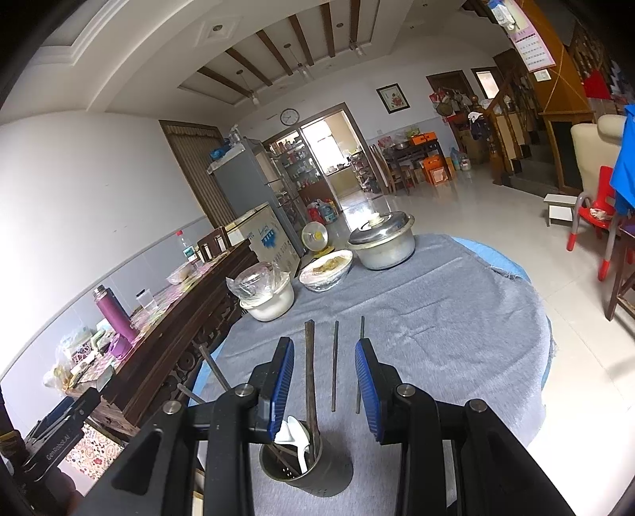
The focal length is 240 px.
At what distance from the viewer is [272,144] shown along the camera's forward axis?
4311 mm

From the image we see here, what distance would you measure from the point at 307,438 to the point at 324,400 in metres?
0.17

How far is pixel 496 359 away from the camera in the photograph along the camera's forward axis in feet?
0.93

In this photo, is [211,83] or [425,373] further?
[211,83]

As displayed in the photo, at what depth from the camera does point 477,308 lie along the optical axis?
39.0cm

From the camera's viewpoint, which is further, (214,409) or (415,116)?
(415,116)

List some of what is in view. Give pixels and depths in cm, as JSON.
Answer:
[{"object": "holder", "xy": [306, 461], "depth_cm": 23.0}]

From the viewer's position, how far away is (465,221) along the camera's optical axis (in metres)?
2.01

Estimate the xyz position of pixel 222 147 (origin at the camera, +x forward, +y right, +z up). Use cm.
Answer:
(278.7, -136.2, 181.5)

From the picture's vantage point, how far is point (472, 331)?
357mm

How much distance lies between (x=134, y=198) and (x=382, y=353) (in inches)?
89.07

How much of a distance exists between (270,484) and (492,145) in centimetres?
355.9

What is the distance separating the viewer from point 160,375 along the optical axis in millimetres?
513

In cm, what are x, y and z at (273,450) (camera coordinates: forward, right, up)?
(23.2, -5.7, -20.0)

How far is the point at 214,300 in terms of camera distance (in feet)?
2.75

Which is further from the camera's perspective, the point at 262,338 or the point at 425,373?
the point at 262,338

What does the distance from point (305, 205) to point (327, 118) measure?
1.91m

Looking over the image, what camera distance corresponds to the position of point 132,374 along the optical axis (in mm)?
432
